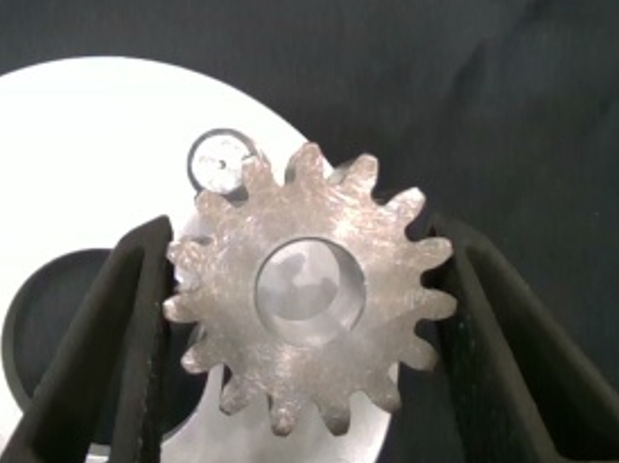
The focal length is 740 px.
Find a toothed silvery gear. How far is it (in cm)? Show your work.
Location: (306, 299)
Endpoints: (304, 145), (314, 403)
Size in pixels = √((314 − 304)² + (403 − 145)²) = 258 px
Real size ≈ 3.6 cm
Depth = focal length × real size ÷ size in pixels = 740 × 3.6 ÷ 258 = 10.3 cm
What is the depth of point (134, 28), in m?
0.170
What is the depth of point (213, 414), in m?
0.174
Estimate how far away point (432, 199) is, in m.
0.169
